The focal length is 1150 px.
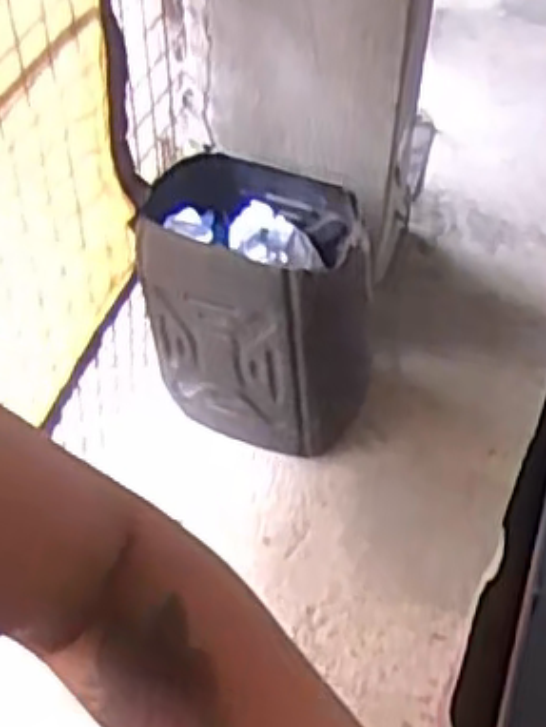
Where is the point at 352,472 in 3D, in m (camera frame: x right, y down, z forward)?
(0.121, 0.166, 1.753)

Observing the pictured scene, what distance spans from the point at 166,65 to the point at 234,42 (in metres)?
0.103

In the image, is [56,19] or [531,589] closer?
[531,589]

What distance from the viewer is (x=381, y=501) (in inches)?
67.39

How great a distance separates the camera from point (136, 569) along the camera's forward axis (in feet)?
1.434

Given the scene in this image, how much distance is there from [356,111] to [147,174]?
31.2cm

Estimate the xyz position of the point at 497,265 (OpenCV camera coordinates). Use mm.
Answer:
(400, -175, 2049)

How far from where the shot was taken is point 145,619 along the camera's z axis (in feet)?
1.412

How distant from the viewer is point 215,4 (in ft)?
5.159

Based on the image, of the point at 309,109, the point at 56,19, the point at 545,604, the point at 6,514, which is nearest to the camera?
the point at 6,514

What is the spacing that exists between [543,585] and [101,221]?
106.1cm

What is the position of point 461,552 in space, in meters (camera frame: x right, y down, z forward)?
(0.262, 0.263, 1.606)

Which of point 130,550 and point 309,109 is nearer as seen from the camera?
point 130,550

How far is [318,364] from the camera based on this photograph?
158.5 centimetres

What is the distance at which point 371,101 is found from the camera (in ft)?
5.346

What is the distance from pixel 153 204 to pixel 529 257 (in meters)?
0.931

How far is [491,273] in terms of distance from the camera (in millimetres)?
2052

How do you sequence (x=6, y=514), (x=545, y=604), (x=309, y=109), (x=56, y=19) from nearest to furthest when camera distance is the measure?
(x=6, y=514)
(x=545, y=604)
(x=56, y=19)
(x=309, y=109)

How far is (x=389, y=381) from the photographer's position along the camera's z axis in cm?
184.2

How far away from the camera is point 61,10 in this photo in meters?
1.255

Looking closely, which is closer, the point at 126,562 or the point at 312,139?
the point at 126,562

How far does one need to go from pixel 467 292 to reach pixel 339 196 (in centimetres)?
50.8

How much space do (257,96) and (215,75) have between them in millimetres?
67
